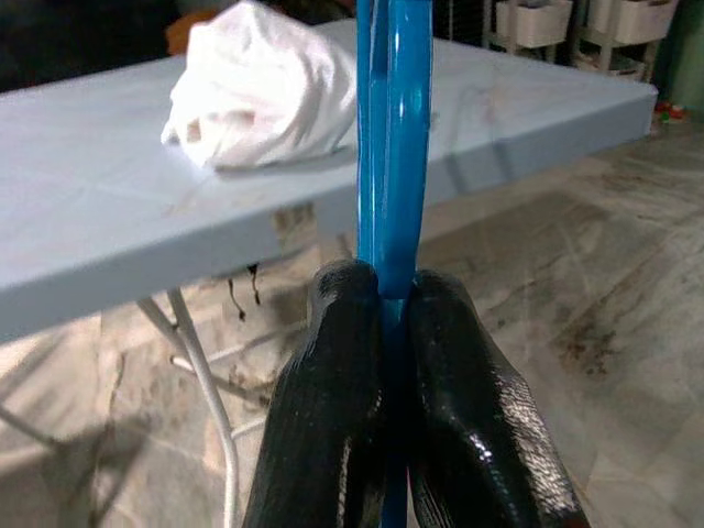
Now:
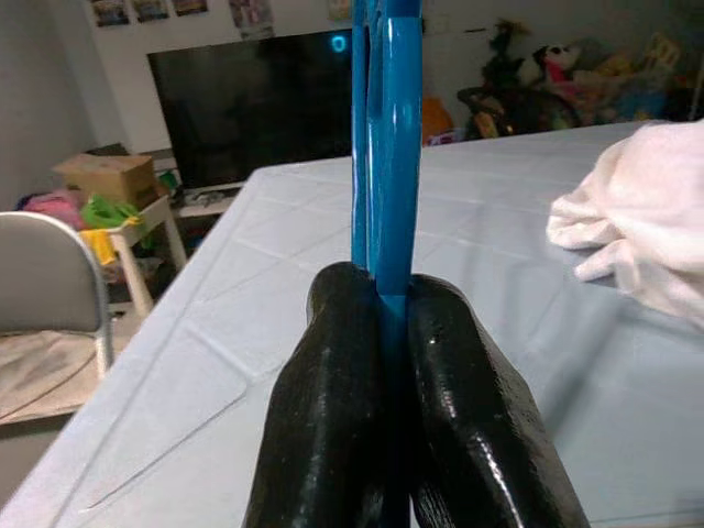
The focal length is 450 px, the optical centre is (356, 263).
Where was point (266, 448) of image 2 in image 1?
on the gripper
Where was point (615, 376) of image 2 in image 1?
[110, 183]
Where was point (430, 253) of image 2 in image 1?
[67, 141]
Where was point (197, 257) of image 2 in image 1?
out of view
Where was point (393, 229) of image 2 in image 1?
moved
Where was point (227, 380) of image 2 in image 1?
out of view
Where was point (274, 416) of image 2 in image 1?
on the gripper
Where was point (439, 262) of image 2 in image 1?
[67, 146]
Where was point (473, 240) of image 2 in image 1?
[106, 127]
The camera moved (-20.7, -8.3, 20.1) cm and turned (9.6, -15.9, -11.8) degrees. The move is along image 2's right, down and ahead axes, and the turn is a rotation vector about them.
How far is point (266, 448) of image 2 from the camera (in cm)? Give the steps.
Same point in image 1: it moves with the camera, so can't triangulate
Estimated depth: about 5.9 cm
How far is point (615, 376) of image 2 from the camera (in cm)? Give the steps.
Same point in image 1: (110, 183)
Lens distortion: small
Corrected for the turn = (110, 183) rotated by (-9.6, 15.9, 11.8) degrees = (268, 232)
Parallax in x = 268 - 615 = -347 px
Pixels from centre = 268 - 356 = -88 px
Depth = (focal length * move right - pixels from centre * move ahead) / parallax = (450 * (-20.7) - (-88) * 20.1) / (-347) = (-9315 - (-1768.8)) / (-347) = -7546.2 / (-347) = 21.7 cm
